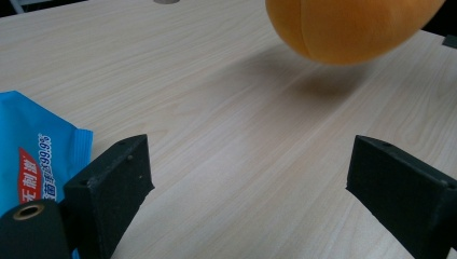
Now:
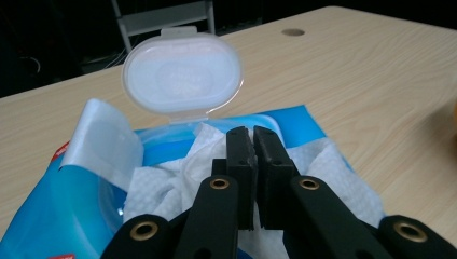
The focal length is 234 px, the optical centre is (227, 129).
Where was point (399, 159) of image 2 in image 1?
[205, 146]
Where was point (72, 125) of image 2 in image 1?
out of view
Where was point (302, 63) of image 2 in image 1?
[156, 35]
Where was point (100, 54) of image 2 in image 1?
out of view
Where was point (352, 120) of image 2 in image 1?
[176, 102]
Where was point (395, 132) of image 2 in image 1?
[217, 113]
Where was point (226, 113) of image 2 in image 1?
hidden
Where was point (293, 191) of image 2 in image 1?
on the gripper
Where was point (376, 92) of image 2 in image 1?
[221, 67]
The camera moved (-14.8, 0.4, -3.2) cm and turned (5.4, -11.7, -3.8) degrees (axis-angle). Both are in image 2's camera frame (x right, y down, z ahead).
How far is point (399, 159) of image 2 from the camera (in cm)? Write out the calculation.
Same point in image 1: (205, 146)
Lens distortion: small
Without the rotation = (205, 146) rotated by (-5.4, 11.7, 3.8) degrees = (251, 169)
Shift in x = 251 − 399 = -148 px
Pixels from centre = 251 − 227 = 24 px
Depth = (focal length × move right − pixels from centre × move ahead) ÷ shift = (234 × (-14.8) − 24 × (-3.2)) ÷ (-148) = (-3463.2 − (-76.8)) ÷ (-148) = -3386.4 ÷ (-148) = 22.9 cm
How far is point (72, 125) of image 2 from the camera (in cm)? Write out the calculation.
Same point in image 1: out of view, so can't triangulate
Estimated depth ≈ 28.8 cm
